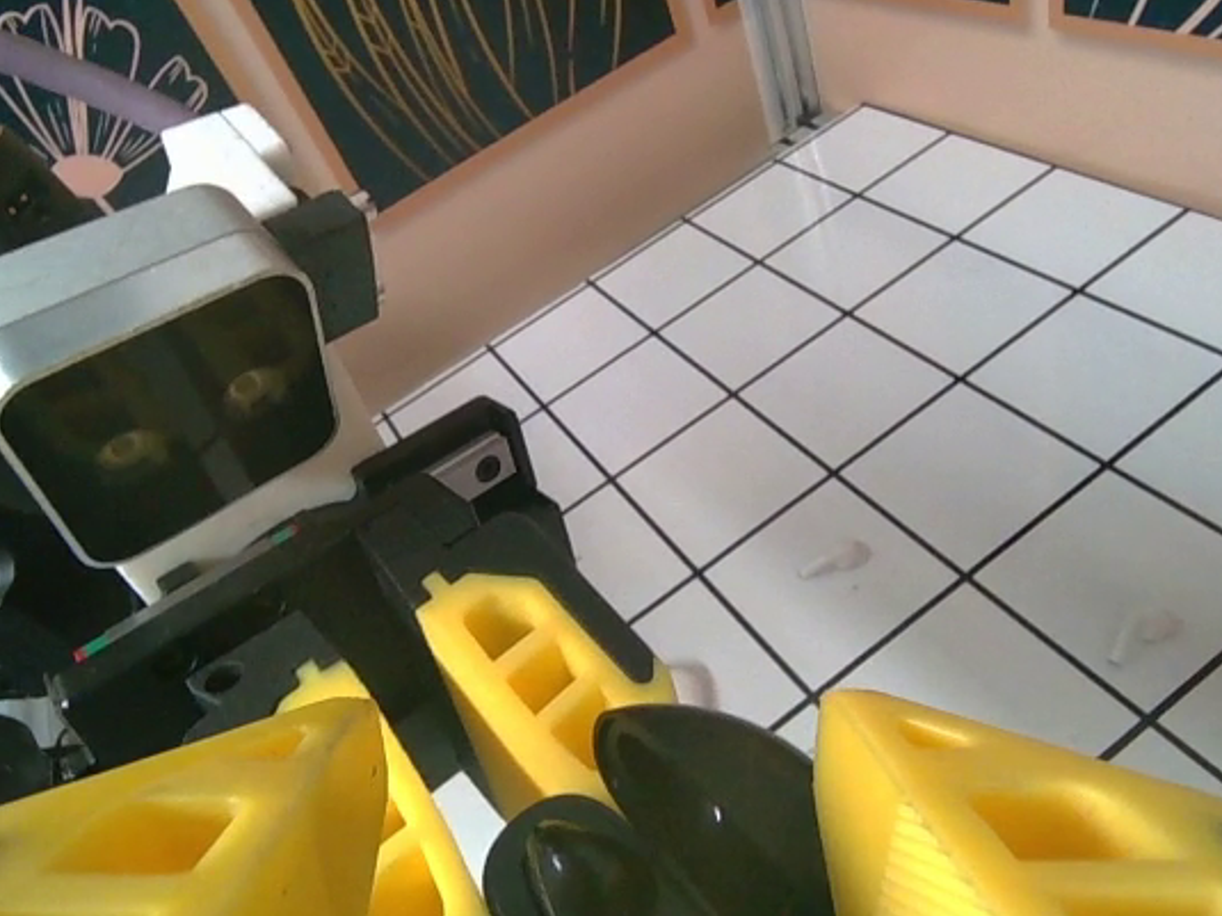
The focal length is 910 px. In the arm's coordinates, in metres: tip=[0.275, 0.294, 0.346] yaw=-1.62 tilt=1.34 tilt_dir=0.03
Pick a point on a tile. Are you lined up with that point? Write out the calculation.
Tile: at (1115, 558)
Spot straight below the gripper: (656, 831)
Offset right in the image ~ 0.163 m
Offset up in the image ~ 0.235 m
Image right, in the arm's axes = (cos(yaw), sin(yaw)) = (cos(-1.62), sin(-1.62)) = (-0.049, -0.999)
Image up, in the arm's axes = (-sin(yaw), cos(yaw)) = (0.999, -0.049)
Move = offset right * image right + offset up * image up = 0.163 * (-0.049, -0.999) + 0.235 * (0.999, -0.049) = (0.227, -0.174) m
Goal = tip + move = (0.275, 0.294) + (0.227, -0.174) = (0.502, 0.120) m
Distance to move = sqrt(0.227**2 + (-0.174)**2) = 0.286 m
Lined up (within 0.02 m)? 0.286 >= 0.02, so no
